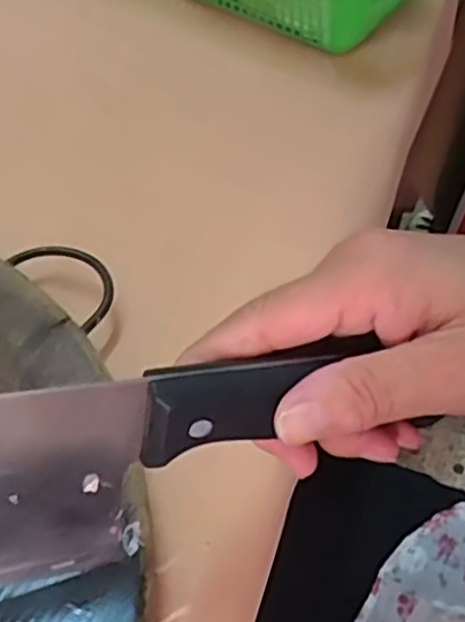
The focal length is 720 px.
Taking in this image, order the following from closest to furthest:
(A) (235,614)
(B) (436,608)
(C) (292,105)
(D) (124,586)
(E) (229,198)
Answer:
(D) (124,586) → (A) (235,614) → (B) (436,608) → (C) (292,105) → (E) (229,198)

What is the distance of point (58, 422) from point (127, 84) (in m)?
0.458

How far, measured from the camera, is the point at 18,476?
210 mm

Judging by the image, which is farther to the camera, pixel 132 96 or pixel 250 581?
pixel 132 96

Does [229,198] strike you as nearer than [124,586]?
No

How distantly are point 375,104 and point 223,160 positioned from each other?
0.144 metres

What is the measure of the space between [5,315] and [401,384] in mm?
184

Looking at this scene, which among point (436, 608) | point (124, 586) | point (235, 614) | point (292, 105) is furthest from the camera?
point (292, 105)

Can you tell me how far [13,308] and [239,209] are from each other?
379 mm

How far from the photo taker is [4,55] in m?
0.607

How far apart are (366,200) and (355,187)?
1.9cm

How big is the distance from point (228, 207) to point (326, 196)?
3.59 inches

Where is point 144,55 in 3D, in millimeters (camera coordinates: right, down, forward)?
(-73, -212, 589)

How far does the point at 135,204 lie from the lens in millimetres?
669

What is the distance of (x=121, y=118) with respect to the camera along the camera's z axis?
617 millimetres

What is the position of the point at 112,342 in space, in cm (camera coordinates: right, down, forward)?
(-6.0, 1.6, 35.8)

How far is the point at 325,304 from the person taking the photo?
0.696 ft

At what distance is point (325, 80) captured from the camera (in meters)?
0.557

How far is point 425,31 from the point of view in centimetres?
59.3

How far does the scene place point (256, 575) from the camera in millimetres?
292

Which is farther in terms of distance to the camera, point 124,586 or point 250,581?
point 250,581

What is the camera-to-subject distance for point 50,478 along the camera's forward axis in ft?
0.702

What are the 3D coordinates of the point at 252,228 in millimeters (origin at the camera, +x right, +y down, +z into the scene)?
(19, -78, 681)
